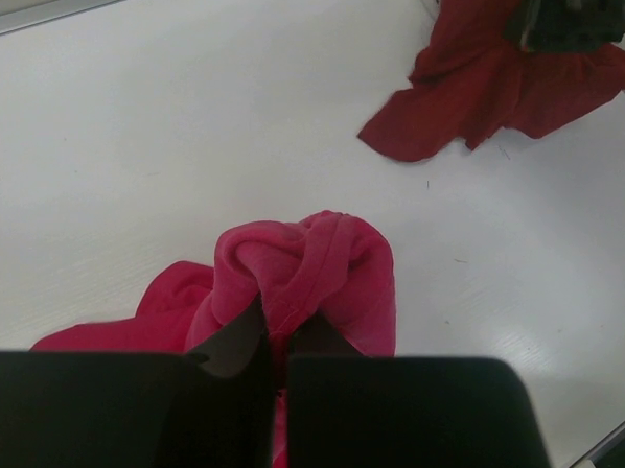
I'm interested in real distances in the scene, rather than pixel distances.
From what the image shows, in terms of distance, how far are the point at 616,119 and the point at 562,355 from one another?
34.4 cm

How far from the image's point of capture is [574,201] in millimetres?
526

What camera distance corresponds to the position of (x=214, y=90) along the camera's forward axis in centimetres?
46.6

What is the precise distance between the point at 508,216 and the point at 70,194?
49.2cm

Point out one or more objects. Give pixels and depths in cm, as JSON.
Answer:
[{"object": "white desk", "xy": [179, 106], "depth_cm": 45.3}, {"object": "pink t-shirt", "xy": [320, 267], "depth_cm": 11.4}]

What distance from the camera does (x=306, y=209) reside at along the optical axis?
0.452 metres

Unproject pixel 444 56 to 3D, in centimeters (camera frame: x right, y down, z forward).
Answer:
(14.4, -19.4, 45.0)

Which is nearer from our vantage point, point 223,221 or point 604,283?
point 223,221

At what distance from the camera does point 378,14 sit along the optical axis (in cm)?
53.7

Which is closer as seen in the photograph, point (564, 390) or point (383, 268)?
point (383, 268)

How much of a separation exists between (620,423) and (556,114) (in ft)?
1.158

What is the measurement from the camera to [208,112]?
0.457m

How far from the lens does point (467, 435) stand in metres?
0.030

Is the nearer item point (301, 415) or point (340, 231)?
point (301, 415)

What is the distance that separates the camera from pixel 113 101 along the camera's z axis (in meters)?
0.439

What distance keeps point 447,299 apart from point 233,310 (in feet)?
1.211

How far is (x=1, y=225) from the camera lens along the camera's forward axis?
1.272 feet

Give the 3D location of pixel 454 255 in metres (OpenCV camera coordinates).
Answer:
(0.162, 0.025, 0.474)
